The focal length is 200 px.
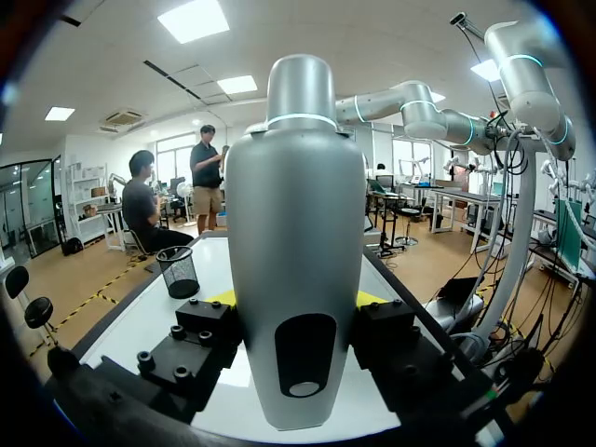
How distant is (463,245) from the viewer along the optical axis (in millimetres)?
2221

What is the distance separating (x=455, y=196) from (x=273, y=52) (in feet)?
10.47

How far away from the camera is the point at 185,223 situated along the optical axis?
13.865 feet

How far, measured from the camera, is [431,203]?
3.80 meters

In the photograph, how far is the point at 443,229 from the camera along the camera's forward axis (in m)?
2.85

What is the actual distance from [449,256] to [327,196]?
276.8 centimetres

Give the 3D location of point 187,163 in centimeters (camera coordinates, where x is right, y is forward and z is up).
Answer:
(-332.2, 511.9, 164.3)

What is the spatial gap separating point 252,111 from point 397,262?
14.007 ft

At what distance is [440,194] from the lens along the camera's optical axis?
2604 mm

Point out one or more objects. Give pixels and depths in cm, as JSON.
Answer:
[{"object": "probe", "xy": [294, 205], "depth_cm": 6.3}]

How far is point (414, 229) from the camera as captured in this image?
3191mm

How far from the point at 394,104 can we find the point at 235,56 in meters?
2.42

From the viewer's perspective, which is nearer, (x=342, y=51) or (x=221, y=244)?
(x=221, y=244)

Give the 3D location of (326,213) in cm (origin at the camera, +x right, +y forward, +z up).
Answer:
(0.9, 6.5, 0.1)

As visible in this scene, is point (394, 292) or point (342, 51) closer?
point (394, 292)

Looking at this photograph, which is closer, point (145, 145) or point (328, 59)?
point (328, 59)

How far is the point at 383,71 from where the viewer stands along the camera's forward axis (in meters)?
2.21

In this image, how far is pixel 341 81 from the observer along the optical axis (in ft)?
9.11
